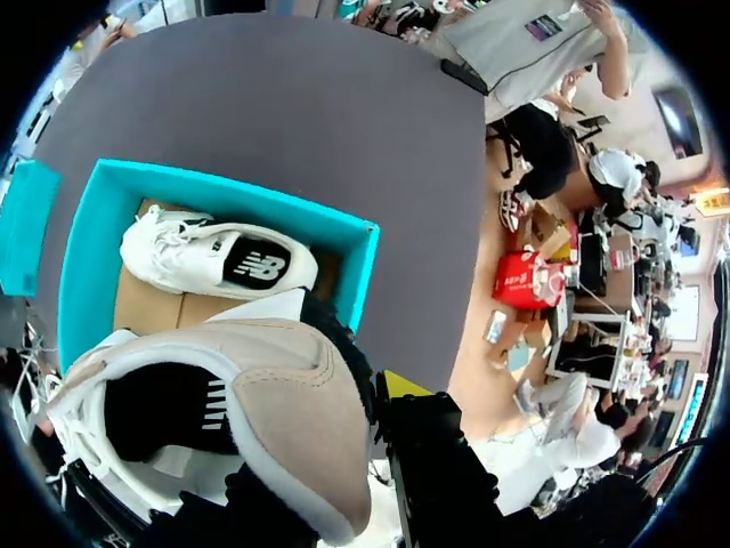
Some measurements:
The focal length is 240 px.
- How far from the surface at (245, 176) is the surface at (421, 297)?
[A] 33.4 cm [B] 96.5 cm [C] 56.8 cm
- A
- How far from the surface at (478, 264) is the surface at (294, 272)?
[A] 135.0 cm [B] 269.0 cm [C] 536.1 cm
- A
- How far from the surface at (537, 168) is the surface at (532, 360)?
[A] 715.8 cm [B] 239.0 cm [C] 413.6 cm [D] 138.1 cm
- D
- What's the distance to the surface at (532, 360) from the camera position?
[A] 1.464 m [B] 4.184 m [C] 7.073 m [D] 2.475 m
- A
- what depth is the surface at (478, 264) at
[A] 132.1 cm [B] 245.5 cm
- A
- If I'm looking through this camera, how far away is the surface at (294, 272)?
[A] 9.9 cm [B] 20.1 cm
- B
